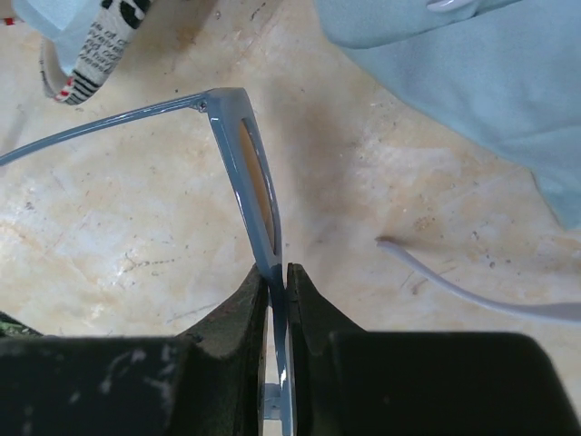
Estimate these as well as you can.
How far is the surface at (369, 182) from where the picture was taken (centimeters)? Roughly is fine.
approximately 17 centimeters
Let me check the distance from the surface at (110, 124) to the surface at (174, 247). [centimeters] Roughly is fine.
approximately 7 centimeters
Between the surface at (174, 247) and the surface at (110, 124), which is at greater depth?
the surface at (174, 247)
camera to the surface at (372, 313) distance pls
[centimeters] Roughly is fine.
approximately 20 centimeters
Which has the lower depth value, the surface at (564, 53) or the surface at (545, 393)?
the surface at (545, 393)
Tell me the distance from the viewpoint to the surface at (548, 293). [centimeters] Roughly is fine.
approximately 19 centimeters
How far do you reckon the surface at (548, 293) is from the surface at (564, 53) (centimeters)? Roughly is fine.
approximately 12 centimeters
